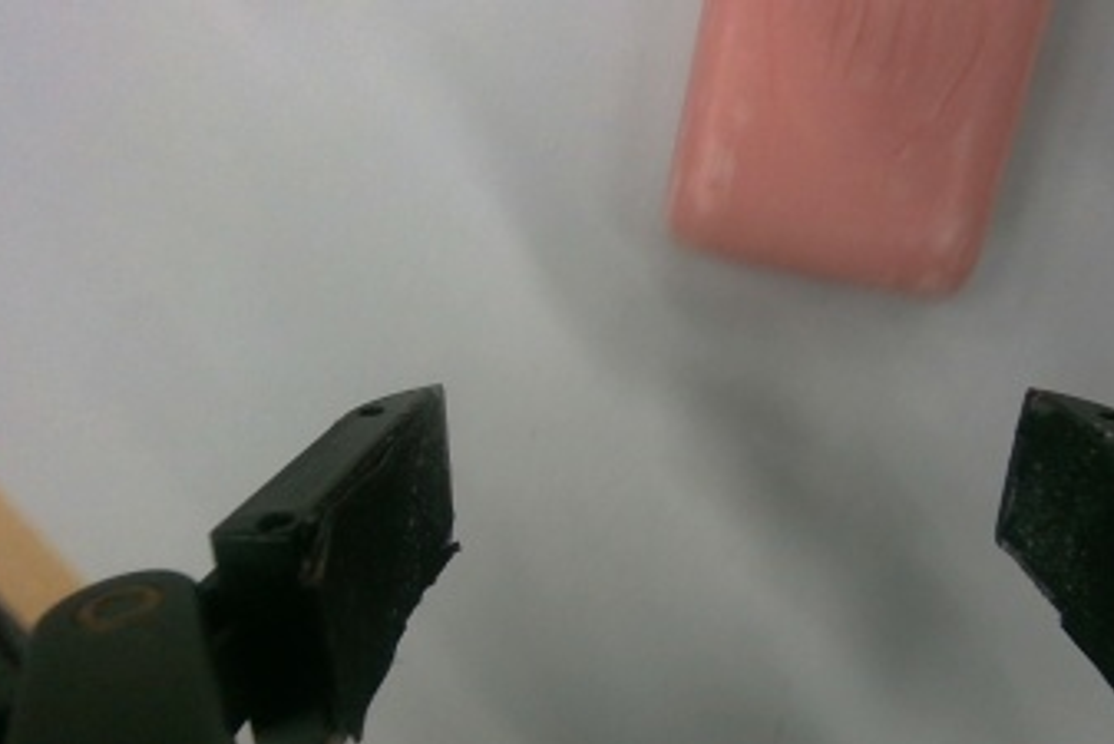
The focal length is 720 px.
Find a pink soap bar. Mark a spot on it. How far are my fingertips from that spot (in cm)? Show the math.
Where the fingertips would meet: at (710, 438), depth ≈ 11.2 cm
Pink soap bar: at (857, 94), depth ≈ 10.8 cm
Ahead = object depth − fingertip depth = 10.8 − 11.2 = -0.4 cm
Right of the fingertips ≈ 2.2 cm
Down from the fingertips ≈ -5.2 cm
Straight-line distance = √(ahead² + right² + down²) = √((-0.4)² + 2.2² + (-5.2)²) = 5.7 cm
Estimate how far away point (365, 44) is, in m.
0.143
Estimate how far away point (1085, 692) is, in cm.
16.0
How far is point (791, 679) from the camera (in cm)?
16.6
